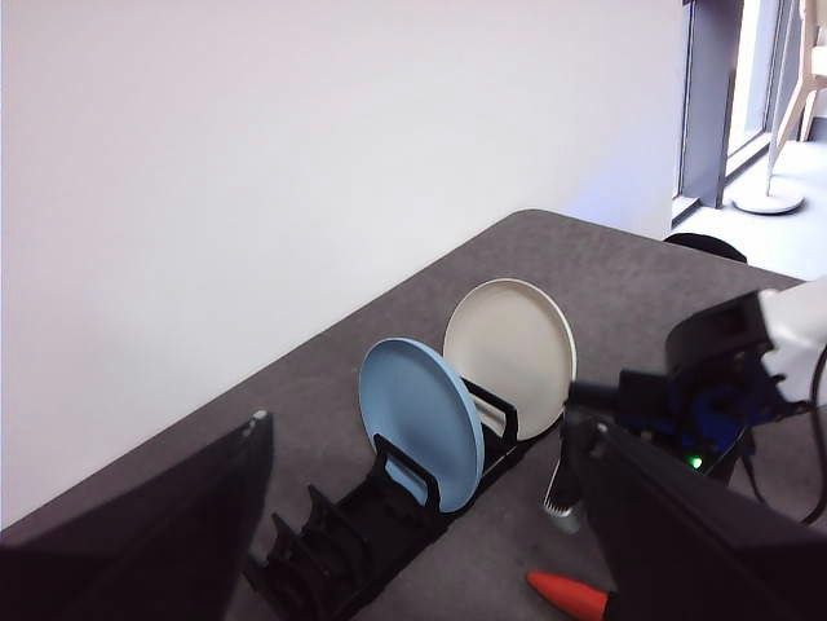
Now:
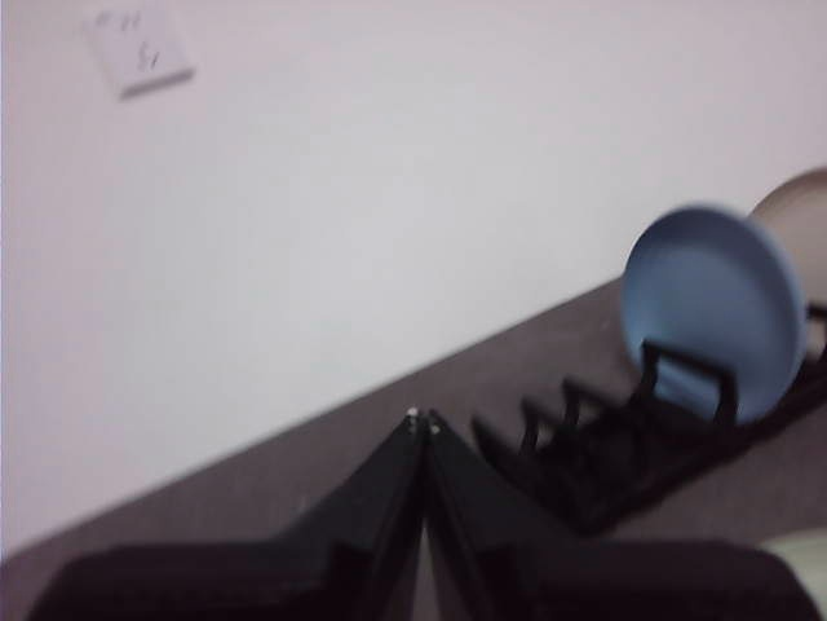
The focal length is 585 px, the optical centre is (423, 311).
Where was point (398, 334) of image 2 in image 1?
[151, 395]
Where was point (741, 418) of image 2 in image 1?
[442, 508]
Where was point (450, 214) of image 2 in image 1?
[198, 274]
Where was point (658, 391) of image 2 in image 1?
[387, 472]
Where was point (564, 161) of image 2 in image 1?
[312, 210]
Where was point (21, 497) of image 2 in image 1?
out of view
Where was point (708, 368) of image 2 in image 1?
[420, 470]
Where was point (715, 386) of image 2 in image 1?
[426, 479]
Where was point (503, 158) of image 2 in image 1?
[250, 215]
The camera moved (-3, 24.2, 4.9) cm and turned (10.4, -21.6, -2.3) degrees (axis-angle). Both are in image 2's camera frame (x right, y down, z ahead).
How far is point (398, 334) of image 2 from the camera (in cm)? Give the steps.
In image 1: (151, 395)
Lens distortion: small
Without the rotation = (151, 395) rotated by (-10.4, 21.6, 2.3) degrees = (379, 489)
Parallax in y = 489 - 334 = 155 px
Pixels from centre = 489 - 311 = 178 px
Depth = (focal length * move down - pixels from centre * move ahead) / parallax = (585 * 24.2 - 178 * 4.9) / 155 = (14157 - 872.2) / 155 = 13284.8 / 155 = 85.7 cm
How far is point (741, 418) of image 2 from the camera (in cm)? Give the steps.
In image 1: (442, 508)
Lens distortion: small
Without the rotation = (442, 508) rotated by (-10.4, 21.6, 2.3) degrees = (678, 667)
Parallax in y = 667 - 418 = 249 px
Pixels from centre = 667 - 311 = 356 px
Depth = (focal length * move down - pixels from centre * move ahead) / parallax = (585 * 24.2 - 356 * 4.9) / 249 = (14157 - 1744.4) / 249 = 12412.6 / 249 = 49.8 cm
